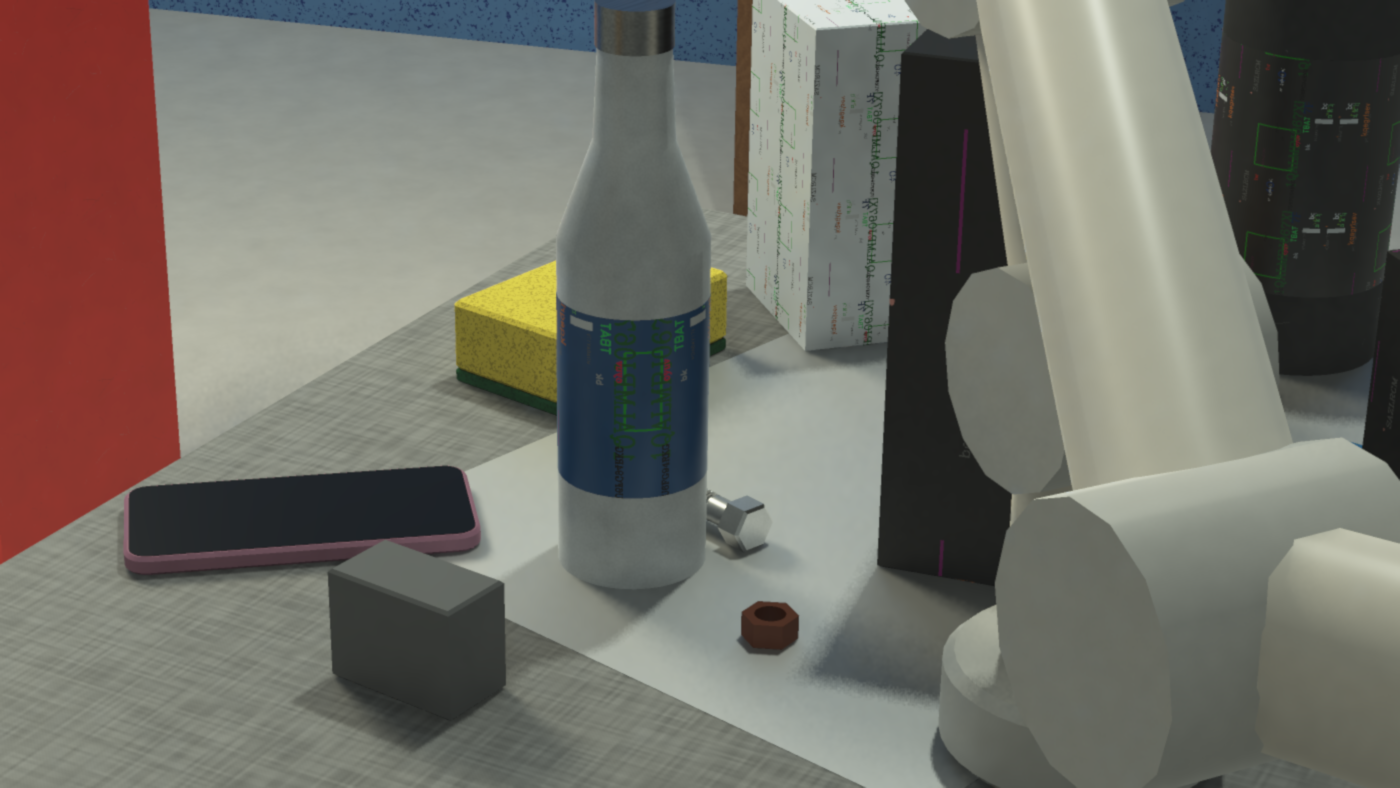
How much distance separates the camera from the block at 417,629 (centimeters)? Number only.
94.0

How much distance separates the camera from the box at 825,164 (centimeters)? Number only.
123.1

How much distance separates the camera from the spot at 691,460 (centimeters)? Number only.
103.1

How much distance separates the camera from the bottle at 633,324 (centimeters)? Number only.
99.6

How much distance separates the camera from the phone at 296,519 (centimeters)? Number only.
107.5

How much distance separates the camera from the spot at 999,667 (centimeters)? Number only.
91.8

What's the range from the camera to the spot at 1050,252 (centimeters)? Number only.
73.1

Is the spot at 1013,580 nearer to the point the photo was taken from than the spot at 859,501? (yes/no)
yes

